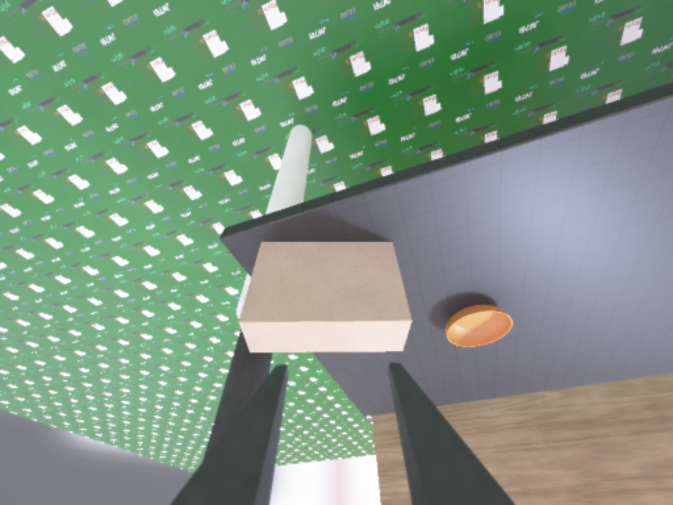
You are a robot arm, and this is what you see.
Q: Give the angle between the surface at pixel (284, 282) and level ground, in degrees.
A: 90°
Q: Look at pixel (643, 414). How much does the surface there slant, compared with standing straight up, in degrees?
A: 0°
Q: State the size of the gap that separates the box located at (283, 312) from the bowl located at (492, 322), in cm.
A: 16.1 cm
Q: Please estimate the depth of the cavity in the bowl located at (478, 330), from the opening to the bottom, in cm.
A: 2.8 cm
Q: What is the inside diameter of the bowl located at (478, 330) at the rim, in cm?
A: 11.2 cm
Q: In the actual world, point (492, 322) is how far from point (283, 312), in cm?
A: 43.6 cm
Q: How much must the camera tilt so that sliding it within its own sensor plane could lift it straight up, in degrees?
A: 48°
